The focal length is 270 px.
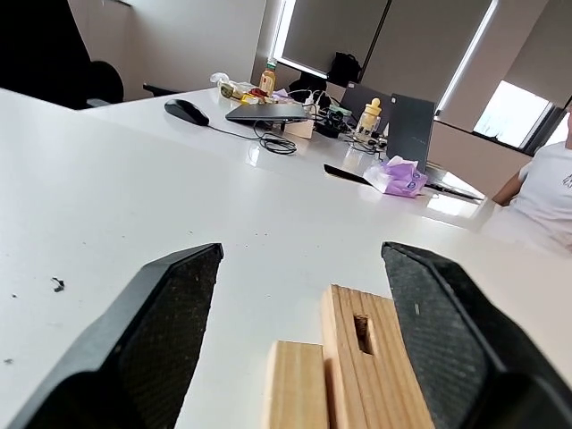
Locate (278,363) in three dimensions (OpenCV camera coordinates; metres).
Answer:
(-0.011, 0.080, 0.165)

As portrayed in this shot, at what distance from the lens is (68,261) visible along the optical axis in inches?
8.11

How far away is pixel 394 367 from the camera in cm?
18.3

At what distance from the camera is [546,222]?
41.48 inches

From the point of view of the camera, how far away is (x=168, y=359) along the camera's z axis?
2.54 inches

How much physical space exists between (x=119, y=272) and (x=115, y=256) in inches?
0.82

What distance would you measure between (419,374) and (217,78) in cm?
138.3

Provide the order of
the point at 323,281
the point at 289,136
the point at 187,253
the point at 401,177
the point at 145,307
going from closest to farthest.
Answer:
the point at 145,307 < the point at 187,253 < the point at 323,281 < the point at 401,177 < the point at 289,136

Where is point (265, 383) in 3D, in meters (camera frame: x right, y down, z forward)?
(-0.020, 0.098, 0.176)

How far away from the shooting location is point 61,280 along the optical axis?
0.191 metres

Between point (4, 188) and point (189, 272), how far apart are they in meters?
0.300

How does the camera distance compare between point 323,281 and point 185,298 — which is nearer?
point 185,298

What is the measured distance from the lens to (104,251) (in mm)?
225

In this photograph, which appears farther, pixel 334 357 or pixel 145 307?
pixel 334 357

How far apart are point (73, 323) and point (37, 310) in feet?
0.080

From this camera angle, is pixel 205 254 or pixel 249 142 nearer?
pixel 205 254

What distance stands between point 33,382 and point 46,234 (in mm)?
130

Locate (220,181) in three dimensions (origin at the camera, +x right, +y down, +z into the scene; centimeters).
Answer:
(-11.4, -7.6, 40.9)

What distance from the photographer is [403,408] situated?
15.9 cm

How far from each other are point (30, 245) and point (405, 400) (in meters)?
0.287

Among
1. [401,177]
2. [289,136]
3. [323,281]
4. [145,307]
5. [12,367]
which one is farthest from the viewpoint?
[289,136]

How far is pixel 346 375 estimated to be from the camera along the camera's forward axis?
16.7cm

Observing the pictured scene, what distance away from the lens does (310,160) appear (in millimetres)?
700
